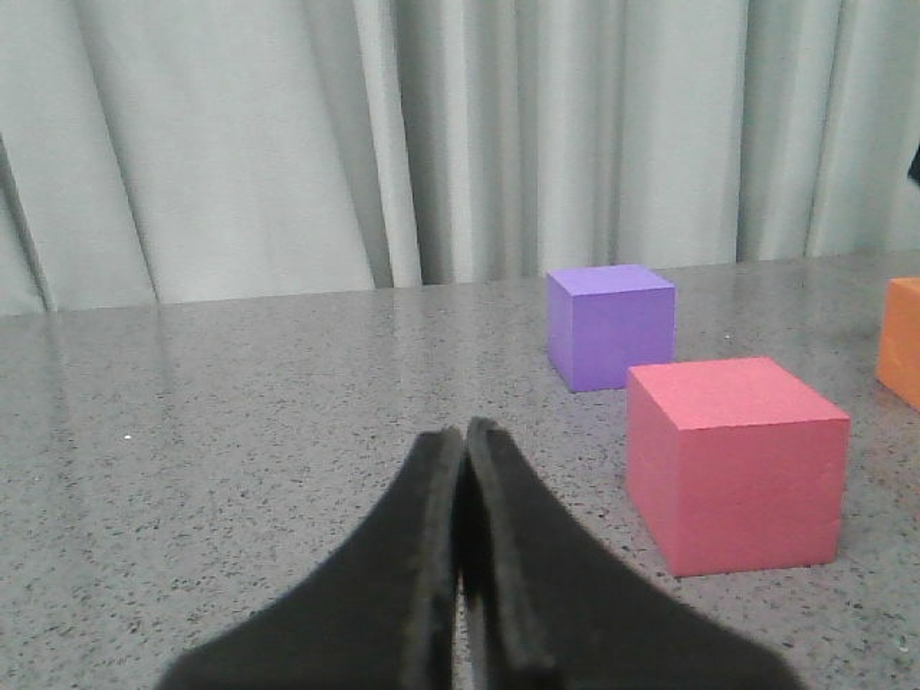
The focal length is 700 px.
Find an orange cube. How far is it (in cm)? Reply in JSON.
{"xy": [899, 345], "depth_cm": 38.3}
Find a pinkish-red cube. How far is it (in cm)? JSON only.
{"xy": [736, 449], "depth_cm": 24.1}
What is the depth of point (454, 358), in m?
0.475
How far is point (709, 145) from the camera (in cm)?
65.0
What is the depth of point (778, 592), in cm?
24.4
